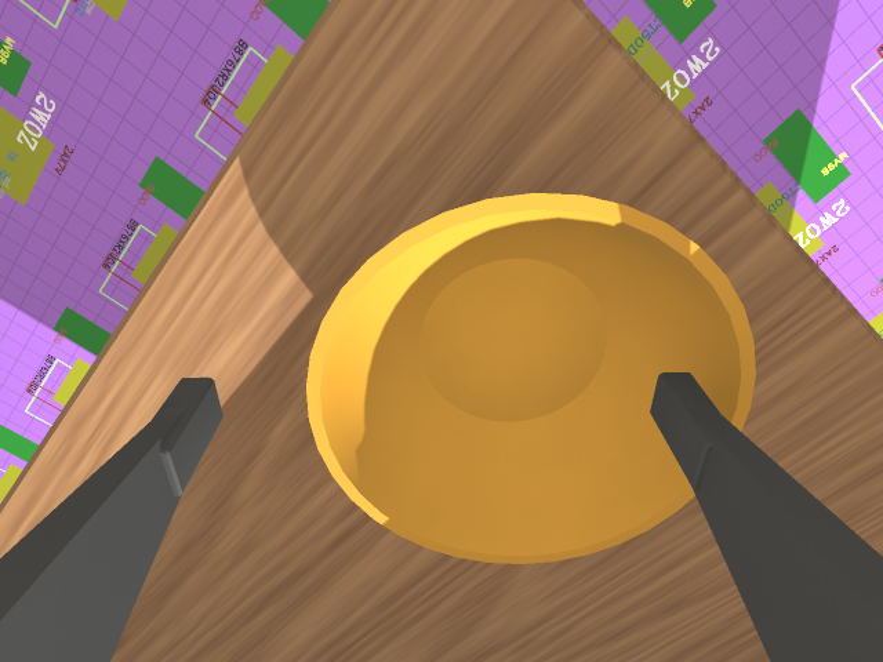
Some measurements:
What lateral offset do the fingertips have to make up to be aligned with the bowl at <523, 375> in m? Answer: Should be 0.024 m to the right.
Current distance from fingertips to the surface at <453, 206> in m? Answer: Around 0.047 m to the surface at <453, 206>.
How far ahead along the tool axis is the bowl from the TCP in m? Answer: 0.023 m.
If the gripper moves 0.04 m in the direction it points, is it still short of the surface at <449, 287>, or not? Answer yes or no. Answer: no
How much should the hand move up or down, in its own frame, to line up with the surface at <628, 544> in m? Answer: Move 0.082 m down.
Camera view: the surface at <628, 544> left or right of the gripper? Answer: That's right.
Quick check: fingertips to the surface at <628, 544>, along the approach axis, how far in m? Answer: Something like 0.024 m.
